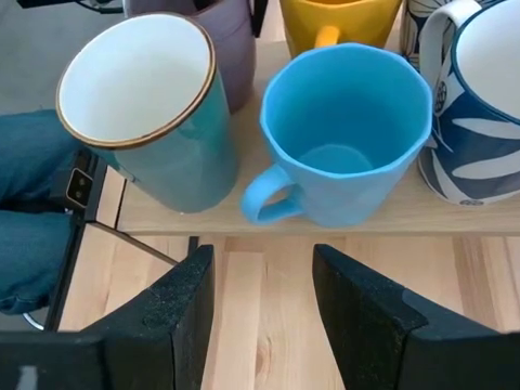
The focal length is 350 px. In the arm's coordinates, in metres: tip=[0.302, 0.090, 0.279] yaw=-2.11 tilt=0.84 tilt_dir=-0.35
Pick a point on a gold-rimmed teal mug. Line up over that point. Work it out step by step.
Gold-rimmed teal mug: pixel (156, 120)
Spot straight below the gripper: (302, 338)
Error right in the image: about -0.061 m
Error up in the image: about 0.089 m
Image right, in the arm's axes = (cos(yaw), sin(yaw)) = (cos(-2.11), sin(-2.11)) = (-0.513, -0.858)
Image up, in the arm's axes = (-sin(yaw), cos(yaw)) = (0.858, -0.513)
Move = error right * image right + error up * image up = -0.061 * (-0.513, -0.858) + 0.089 * (0.858, -0.513) = (0.108, 0.007) m
Goal = tip + move = (0.302, 0.090) + (0.108, 0.007) = (0.410, 0.097) m
Length of the move = sqrt(0.108^2 + 0.007^2) = 0.108 m
Already lined up (within 0.02 m)? 0.108 >= 0.02, so no
